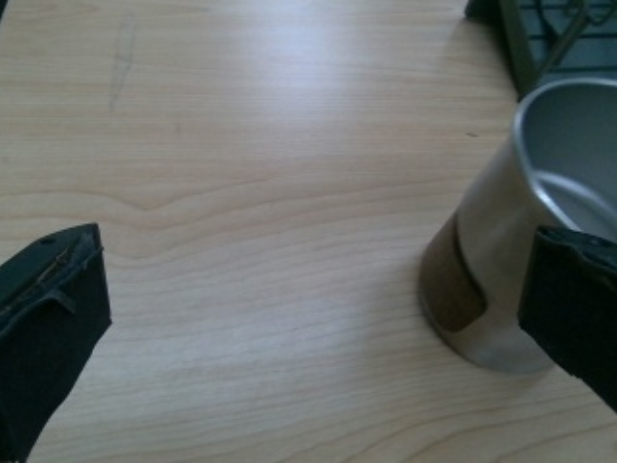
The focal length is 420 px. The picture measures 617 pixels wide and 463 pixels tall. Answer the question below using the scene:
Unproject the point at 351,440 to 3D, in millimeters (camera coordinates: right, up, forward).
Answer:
(15, -73, 147)

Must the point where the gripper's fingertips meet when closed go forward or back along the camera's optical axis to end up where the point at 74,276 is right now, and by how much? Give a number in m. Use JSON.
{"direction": "back", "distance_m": 0.042}

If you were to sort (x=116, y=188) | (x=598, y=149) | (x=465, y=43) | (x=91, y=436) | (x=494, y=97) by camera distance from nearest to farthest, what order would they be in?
(x=91, y=436), (x=598, y=149), (x=116, y=188), (x=494, y=97), (x=465, y=43)

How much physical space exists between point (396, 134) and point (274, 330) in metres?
0.13

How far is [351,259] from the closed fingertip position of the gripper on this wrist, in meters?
0.08

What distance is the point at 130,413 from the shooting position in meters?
0.14

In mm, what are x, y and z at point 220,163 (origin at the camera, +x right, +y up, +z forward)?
(-43, 34, 202)

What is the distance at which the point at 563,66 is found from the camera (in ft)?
0.85

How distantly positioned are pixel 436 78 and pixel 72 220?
22.4 centimetres

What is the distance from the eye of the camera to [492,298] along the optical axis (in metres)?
0.14

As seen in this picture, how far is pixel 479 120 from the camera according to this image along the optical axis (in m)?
0.25

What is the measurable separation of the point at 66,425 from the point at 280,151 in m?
0.15

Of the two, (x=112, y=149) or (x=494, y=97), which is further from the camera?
(x=494, y=97)

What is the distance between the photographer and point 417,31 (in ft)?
0.95

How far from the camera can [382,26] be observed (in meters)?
0.29

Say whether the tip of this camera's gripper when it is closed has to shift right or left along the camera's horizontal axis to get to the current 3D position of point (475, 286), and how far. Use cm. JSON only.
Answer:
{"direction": "right", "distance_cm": 5.5}

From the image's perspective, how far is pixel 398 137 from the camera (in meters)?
0.23

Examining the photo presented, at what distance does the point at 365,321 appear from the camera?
17.1 cm

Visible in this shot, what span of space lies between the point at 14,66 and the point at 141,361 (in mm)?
186

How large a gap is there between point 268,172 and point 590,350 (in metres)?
0.15

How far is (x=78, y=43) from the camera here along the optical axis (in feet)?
0.77

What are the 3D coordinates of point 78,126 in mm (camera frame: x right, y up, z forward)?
(-117, 53, 200)

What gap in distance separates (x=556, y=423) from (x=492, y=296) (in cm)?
6.5

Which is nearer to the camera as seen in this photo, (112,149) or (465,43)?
(112,149)

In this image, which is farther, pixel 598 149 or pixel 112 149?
pixel 112 149

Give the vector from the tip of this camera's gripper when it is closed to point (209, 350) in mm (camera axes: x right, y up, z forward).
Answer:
(-37, -38, 41)

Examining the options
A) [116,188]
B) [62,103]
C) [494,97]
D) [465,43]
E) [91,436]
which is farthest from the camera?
[465,43]
